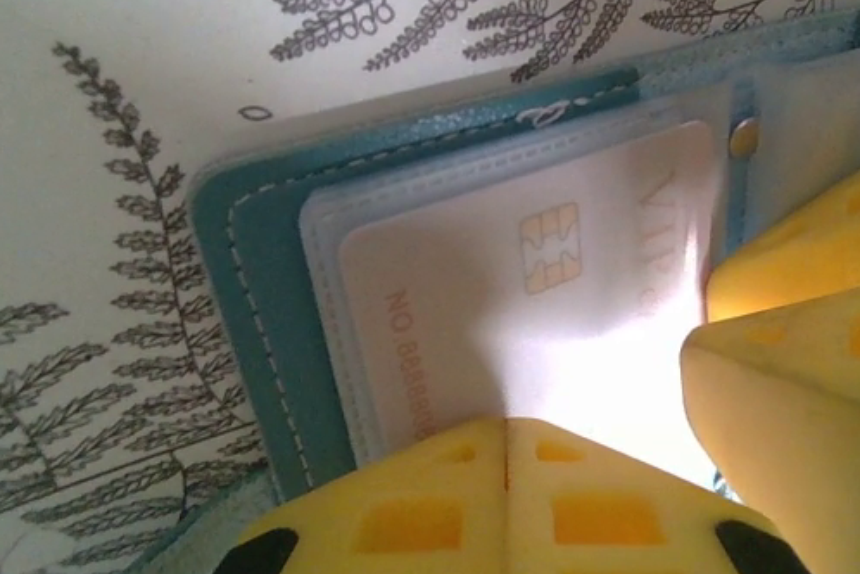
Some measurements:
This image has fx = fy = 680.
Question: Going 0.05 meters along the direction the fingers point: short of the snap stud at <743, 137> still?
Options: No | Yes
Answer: No

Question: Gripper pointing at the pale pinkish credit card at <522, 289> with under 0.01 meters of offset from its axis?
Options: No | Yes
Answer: No

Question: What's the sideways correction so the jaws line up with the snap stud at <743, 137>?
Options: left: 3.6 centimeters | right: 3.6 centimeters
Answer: right: 3.6 centimeters

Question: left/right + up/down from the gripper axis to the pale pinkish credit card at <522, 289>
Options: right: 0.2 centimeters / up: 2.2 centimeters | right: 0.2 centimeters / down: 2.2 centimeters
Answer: right: 0.2 centimeters / up: 2.2 centimeters

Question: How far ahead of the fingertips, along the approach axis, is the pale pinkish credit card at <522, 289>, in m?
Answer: 0.006 meters

